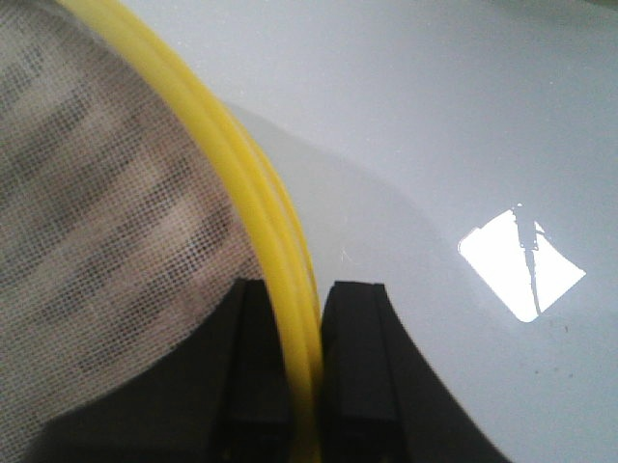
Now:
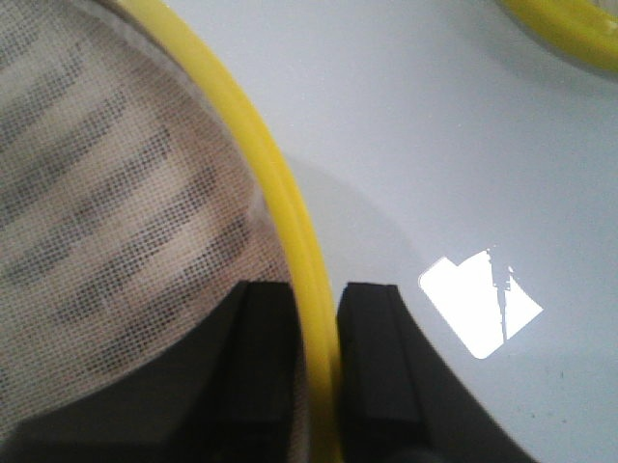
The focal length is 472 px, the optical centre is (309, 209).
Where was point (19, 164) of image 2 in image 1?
out of view
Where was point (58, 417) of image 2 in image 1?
on the gripper
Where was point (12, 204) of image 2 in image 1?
out of view
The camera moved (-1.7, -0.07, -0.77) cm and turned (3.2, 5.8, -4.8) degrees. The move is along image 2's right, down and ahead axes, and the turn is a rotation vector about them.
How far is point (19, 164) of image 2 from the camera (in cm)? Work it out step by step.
Same point in image 1: out of view, so can't triangulate
Estimated depth ≈ 14.8 cm
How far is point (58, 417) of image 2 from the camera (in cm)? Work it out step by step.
Same point in image 1: it moves with the camera, so can't triangulate
Estimated depth ≈ 6.2 cm
